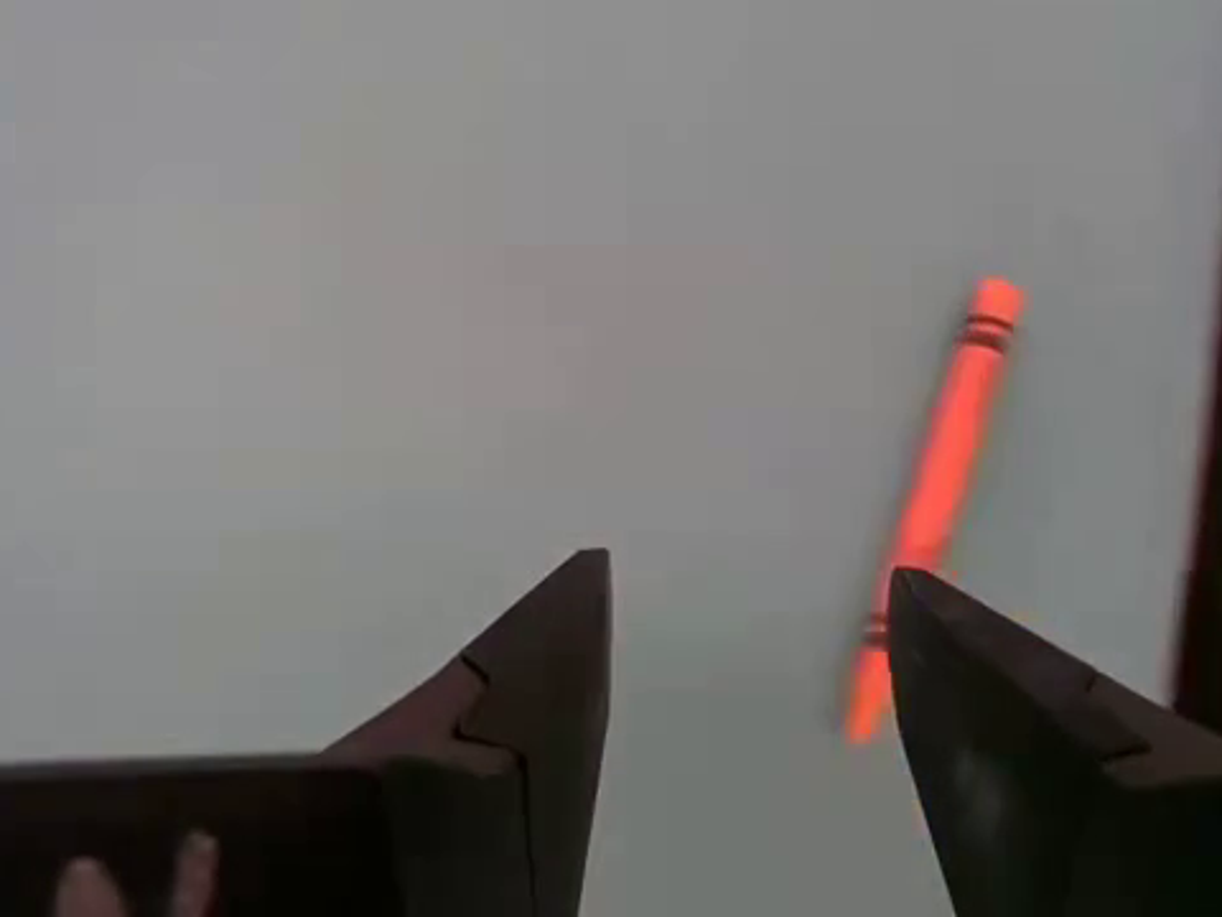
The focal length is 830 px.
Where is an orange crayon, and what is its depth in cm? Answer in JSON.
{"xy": [935, 497], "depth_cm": 14.3}
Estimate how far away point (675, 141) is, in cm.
14.8
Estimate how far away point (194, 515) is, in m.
0.133
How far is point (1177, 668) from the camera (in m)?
0.149
